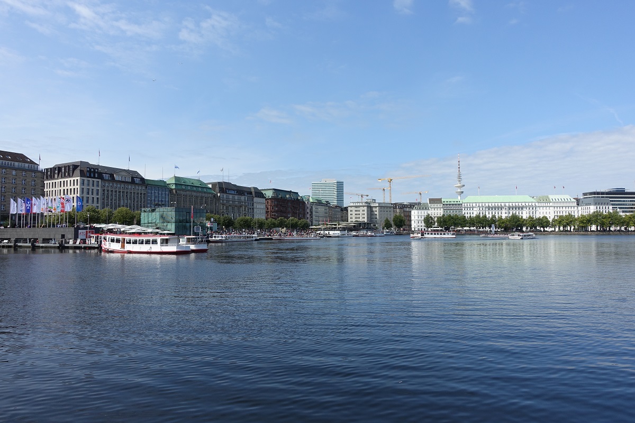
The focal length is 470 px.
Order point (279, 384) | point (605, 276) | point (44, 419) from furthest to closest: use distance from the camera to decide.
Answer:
point (605, 276)
point (279, 384)
point (44, 419)

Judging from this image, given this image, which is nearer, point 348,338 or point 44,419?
point 44,419

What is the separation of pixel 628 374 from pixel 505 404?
6538 millimetres

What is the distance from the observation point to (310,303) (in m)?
34.5

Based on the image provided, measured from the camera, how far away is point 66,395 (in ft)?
54.7

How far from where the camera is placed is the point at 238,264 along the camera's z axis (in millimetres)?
73062

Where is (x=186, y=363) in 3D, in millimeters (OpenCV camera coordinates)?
(-5565, 6439, 20016)

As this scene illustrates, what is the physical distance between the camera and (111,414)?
49.3 ft

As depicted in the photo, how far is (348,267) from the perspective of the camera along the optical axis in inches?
2611

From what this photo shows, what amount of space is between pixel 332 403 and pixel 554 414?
6.95m

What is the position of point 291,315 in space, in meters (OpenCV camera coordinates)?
(-1.62, 6.60, 29.86)

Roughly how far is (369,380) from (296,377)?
278cm

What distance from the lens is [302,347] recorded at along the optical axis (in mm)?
22297

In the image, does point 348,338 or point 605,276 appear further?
point 605,276

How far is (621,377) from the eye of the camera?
18.0m

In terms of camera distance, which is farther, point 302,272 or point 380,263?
point 380,263

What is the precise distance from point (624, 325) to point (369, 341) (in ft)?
49.4

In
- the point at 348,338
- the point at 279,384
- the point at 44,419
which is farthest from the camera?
the point at 348,338

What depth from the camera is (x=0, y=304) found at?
3503 cm

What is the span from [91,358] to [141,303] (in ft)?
49.2

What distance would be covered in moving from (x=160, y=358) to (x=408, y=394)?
11.0 metres

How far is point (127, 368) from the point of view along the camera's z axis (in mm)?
19469

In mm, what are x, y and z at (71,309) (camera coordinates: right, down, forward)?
(-17123, 6823, 32875)
